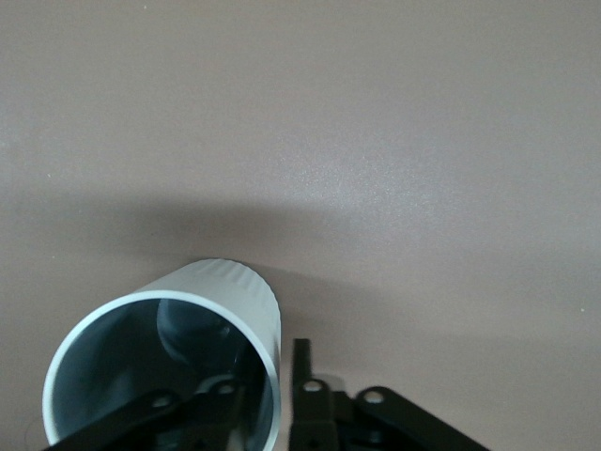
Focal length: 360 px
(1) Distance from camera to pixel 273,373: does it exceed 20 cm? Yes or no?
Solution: No.
